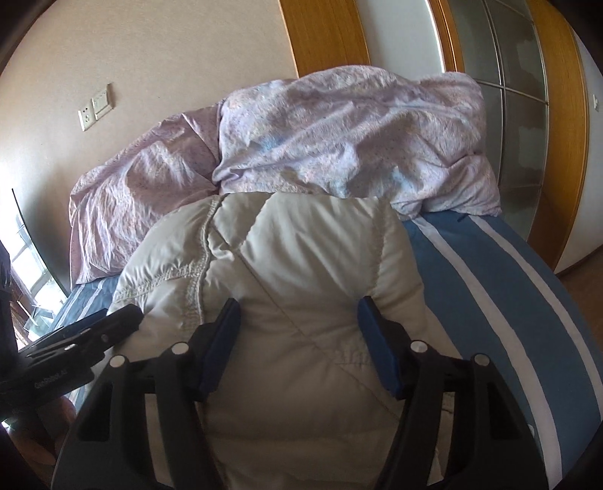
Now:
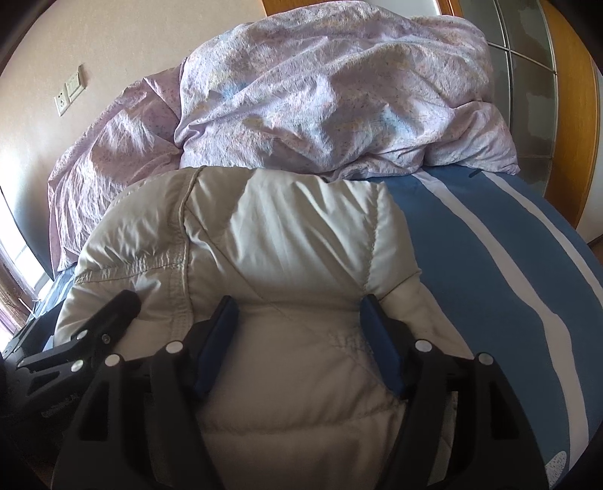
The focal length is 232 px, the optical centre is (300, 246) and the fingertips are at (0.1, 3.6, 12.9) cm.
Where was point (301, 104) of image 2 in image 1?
[330, 164]
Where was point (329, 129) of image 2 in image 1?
[351, 187]
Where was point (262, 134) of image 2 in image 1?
[298, 187]
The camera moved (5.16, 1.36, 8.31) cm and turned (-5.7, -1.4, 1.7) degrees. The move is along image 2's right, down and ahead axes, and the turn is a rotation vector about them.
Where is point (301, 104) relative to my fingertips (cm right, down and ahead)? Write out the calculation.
Same point in image 1: (330, 164)
Lens distortion: too large to triangulate
Depth by eye ≈ 25.5 cm
Right of the camera ≈ 0.1 cm
Down from the camera ≈ -18.0 cm
From the fingertips = (right, down, depth) - fingertips = (0.1, -18.0, 25.5) - (0.1, 3.6, 12.9) = (0.0, -21.6, 12.6) cm
Between the fingers? no
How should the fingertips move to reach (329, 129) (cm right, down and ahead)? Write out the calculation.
Same point in image 1: (351, 187)
Lens distortion: too large to triangulate
Depth by eye ≈ 26.9 cm
Right of the camera ≈ 3.7 cm
Down from the camera ≈ -14.9 cm
From the fingertips = (right, down, depth) - fingertips = (3.7, -14.9, 26.9) - (0.1, 3.6, 12.9) = (3.6, -18.5, 14.0) cm
Between the fingers? no
